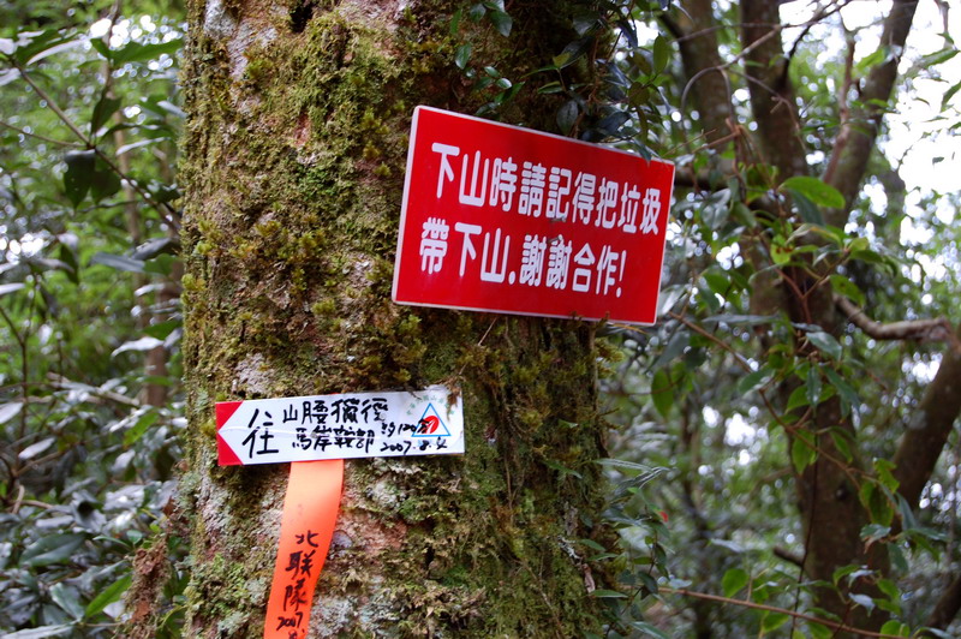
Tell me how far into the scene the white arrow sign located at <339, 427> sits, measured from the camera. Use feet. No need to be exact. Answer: About 4ft
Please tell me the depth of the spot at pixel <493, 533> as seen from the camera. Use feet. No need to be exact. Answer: About 4ft
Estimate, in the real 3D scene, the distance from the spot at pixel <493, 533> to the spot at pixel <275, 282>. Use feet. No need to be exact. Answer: About 1ft
